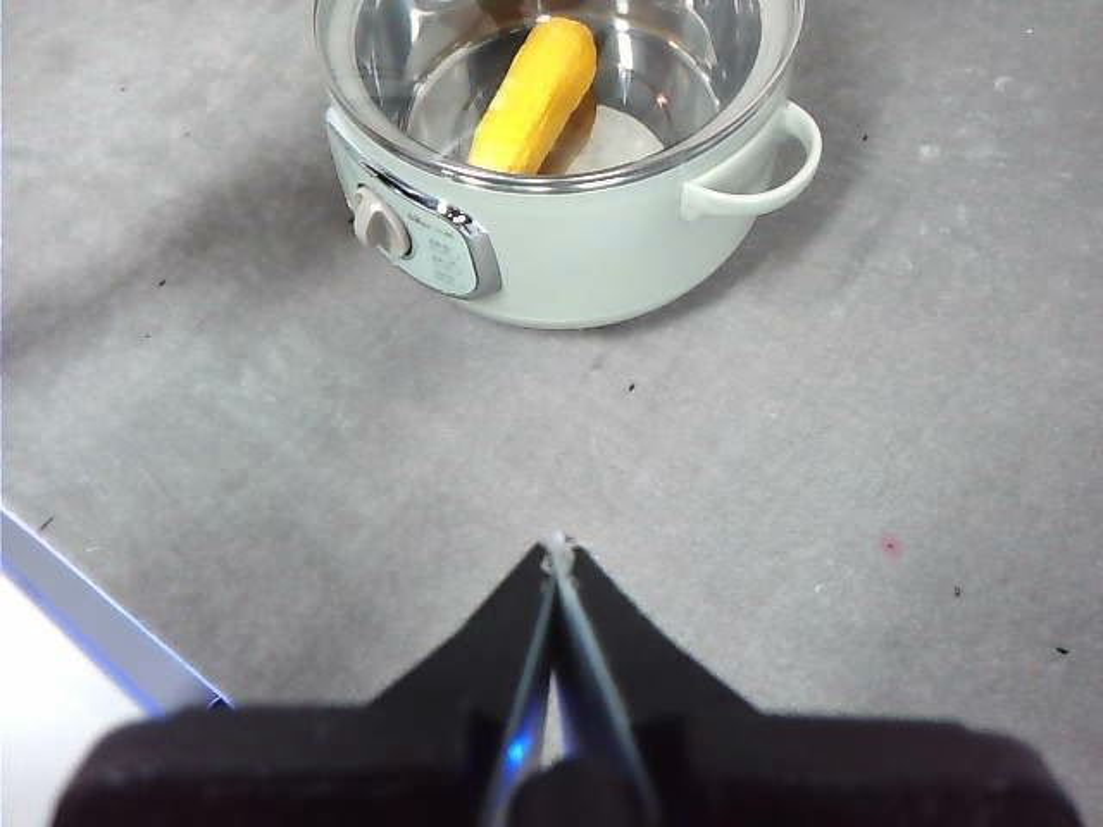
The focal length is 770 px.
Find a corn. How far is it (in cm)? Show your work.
Pixel: (533, 88)
Endpoints: (503, 81), (571, 118)
Size in pixels = √((571 - 503)² + (118 - 81)²) = 77 px
Physical size ≈ 4.2 cm
Depth = focal length × physical size / size in pixels = 770 × 4.2 / 77 = 42.0 cm
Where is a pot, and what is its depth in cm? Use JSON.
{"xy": [569, 243], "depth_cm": 36.9}
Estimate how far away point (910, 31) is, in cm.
55.0
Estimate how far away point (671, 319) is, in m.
0.46
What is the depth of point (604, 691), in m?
0.08
